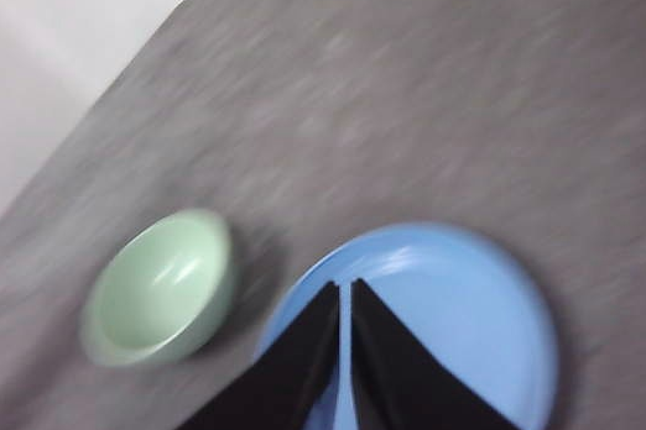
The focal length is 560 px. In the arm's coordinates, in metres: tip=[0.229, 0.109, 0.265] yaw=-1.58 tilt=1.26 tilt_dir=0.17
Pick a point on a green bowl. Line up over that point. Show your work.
Green bowl: pixel (161, 299)
Spot straight below the gripper: below the image
Offset right in the image: about -0.306 m
Offset up in the image: about 0.230 m
Image right, in the arm's axes = (cos(yaw), sin(yaw)) = (cos(-1.58), sin(-1.58)) = (-0.009, -1.000)
Image up, in the arm's axes = (-sin(yaw), cos(yaw)) = (1.000, -0.009)
Move = offset right * image right + offset up * image up = -0.306 * (-0.009, -1.000) + 0.230 * (1.000, -0.009) = (0.233, 0.304) m
Goal = tip + move = (0.229, 0.109) + (0.233, 0.304) = (0.462, 0.413) m
Length of the move = sqrt(0.233^2 + 0.304^2) = 0.383 m
Lined up before the move (within 0.02 m)? 0.383 >= 0.02, so no
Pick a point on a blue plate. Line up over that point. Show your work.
Blue plate: pixel (465, 299)
Spot straight below the gripper: below the image
Offset right in the image: about -0.029 m
Offset up in the image: about 0.149 m
Image right, in the arm's axes = (cos(yaw), sin(yaw)) = (cos(-1.58), sin(-1.58)) = (-0.009, -1.000)
Image up, in the arm's axes = (-sin(yaw), cos(yaw)) = (1.000, -0.009)
Move = offset right * image right + offset up * image up = -0.029 * (-0.009, -1.000) + 0.149 * (1.000, -0.009) = (0.149, 0.028) m
Goal = tip + move = (0.229, 0.109) + (0.149, 0.028) = (0.378, 0.137) m
Length of the move = sqrt(0.149^2 + 0.028^2) = 0.152 m
Lined up before the move (within 0.02 m)? 0.152 >= 0.02, so no
